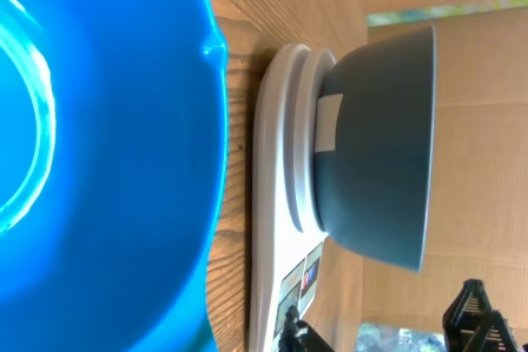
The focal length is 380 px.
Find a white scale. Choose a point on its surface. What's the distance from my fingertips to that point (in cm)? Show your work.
Where the fingertips would meet: at (228, 336), depth: about 9.5 cm
White scale: at (290, 236), depth: about 25.6 cm
Ahead = object depth - fingertip depth = 25.6 - 9.5 = 16.1 cm
Right of the fingertips: about 4.0 cm
Down from the fingertips: about -1.0 cm
Total distance = sqrt(ahead^2 + right^2 + down^2) = sqrt(16.1^2 + 4.0^2 + (-1.0)^2) = 16.6 cm
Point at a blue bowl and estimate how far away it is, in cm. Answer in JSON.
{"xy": [40, 125], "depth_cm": 10.5}
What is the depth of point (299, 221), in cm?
25.5
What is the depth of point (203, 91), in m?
0.106
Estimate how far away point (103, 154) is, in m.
0.118
